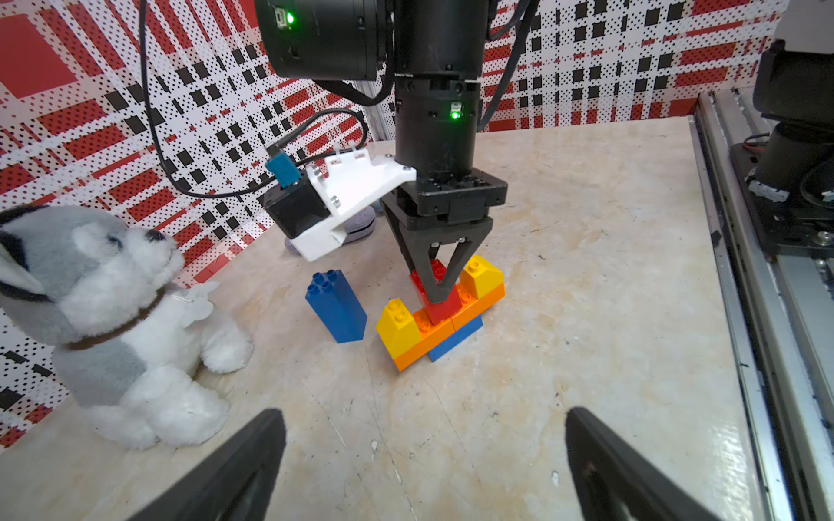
Depth estimate for the plush husky, please.
[A] 135 millimeters [B] 232 millimeters [C] 400 millimeters
B

Tell me how far the end effector's fingertips are from the tall blue lego brick near (x=331, y=297).
[A] 583 millimeters [B] 221 millimeters [C] 136 millimeters [D] 358 millimeters
B

Compared with the jaws, is the plush husky on the left or the right?
[A] left [B] right
A

